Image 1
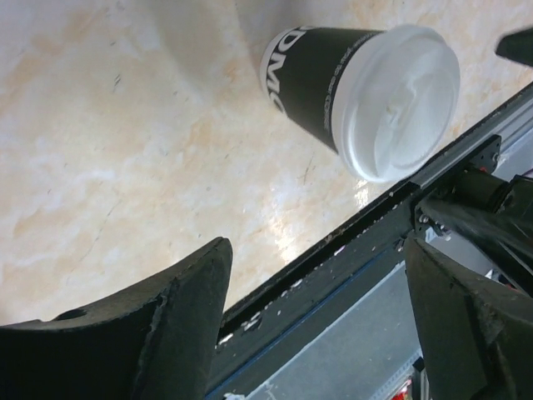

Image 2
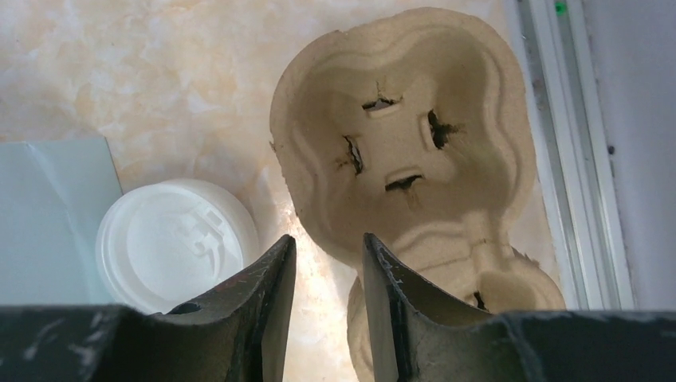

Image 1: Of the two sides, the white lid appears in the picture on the right.
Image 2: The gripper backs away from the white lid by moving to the right.
